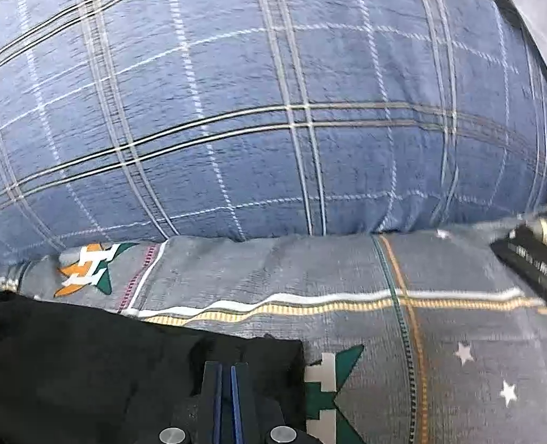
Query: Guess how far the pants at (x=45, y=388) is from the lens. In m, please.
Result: 0.173 m
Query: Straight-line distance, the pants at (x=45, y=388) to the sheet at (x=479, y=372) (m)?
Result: 0.319 m
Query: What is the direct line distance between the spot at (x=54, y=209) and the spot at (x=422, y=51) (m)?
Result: 0.402 m
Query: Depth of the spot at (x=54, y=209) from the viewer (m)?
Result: 0.304 m
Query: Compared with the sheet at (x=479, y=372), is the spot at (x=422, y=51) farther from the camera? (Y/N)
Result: Y
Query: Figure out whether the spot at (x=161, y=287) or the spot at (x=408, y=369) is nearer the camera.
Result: the spot at (x=408, y=369)
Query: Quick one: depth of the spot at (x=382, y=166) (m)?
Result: 0.287 m
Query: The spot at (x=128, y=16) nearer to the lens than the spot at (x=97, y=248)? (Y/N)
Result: Y
